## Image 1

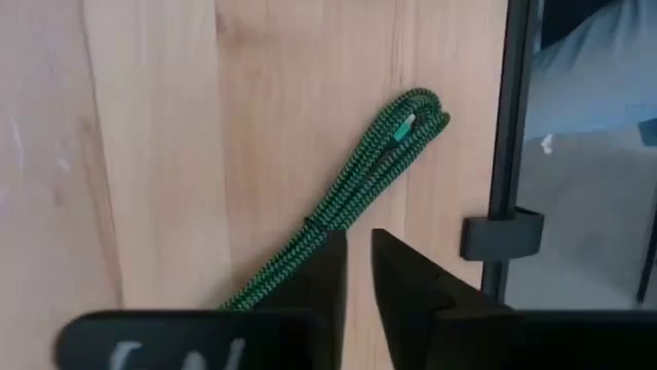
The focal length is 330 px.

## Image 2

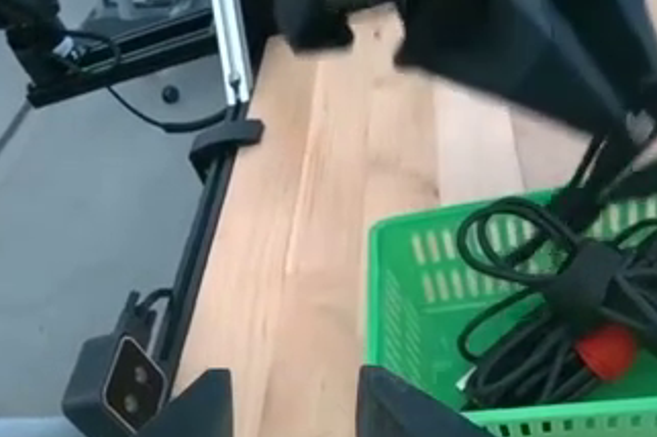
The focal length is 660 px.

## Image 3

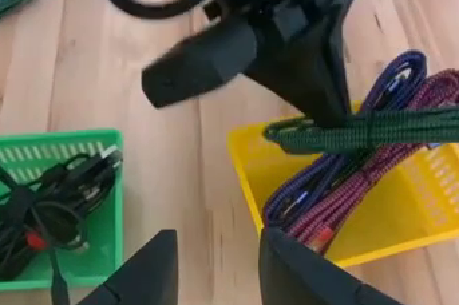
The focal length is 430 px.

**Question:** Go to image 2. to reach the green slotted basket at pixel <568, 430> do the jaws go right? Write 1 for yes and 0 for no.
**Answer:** 1

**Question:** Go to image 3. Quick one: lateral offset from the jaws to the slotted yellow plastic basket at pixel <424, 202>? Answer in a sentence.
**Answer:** The left-right offset of the slotted yellow plastic basket at pixel <424, 202> with respect to the end effector is 17.6 cm to the right.

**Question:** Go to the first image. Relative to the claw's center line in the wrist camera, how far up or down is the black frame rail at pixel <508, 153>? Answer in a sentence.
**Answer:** In the end effector's frame, the black frame rail at pixel <508, 153>'s up/down displacement from the approach line is 0.5 cm up.

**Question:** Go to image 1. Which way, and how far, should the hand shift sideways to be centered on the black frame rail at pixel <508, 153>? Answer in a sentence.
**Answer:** With respect to the gripper tips, the lateral displacement of the black frame rail at pixel <508, 153> is 10.1 cm to the right.

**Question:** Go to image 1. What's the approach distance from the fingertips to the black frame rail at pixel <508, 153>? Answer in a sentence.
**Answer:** Measured along the approach axis, the fingertips are short of the black frame rail at pixel <508, 153> by 10.6 cm.

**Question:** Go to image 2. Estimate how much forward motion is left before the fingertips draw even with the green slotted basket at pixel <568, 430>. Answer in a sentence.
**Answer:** Moving straight along its axis, the tool tip reaches the level of the green slotted basket at pixel <568, 430> after 9.9 cm.

